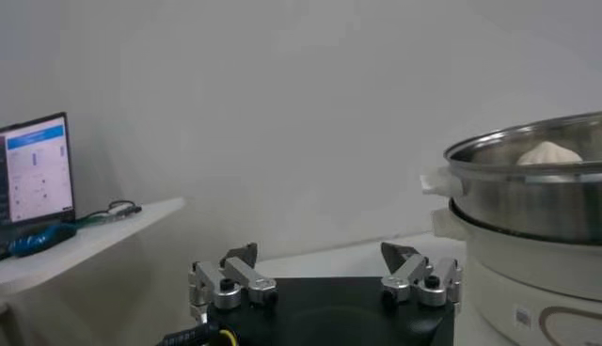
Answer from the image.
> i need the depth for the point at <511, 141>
Roughly 47.4 cm.
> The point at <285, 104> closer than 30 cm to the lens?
No.
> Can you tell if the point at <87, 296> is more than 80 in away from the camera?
No.
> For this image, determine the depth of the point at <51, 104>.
Roughly 78.9 cm.
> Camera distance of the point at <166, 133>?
Roughly 75.6 cm.
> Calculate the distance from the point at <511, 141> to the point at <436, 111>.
Roughly 20.3 cm.
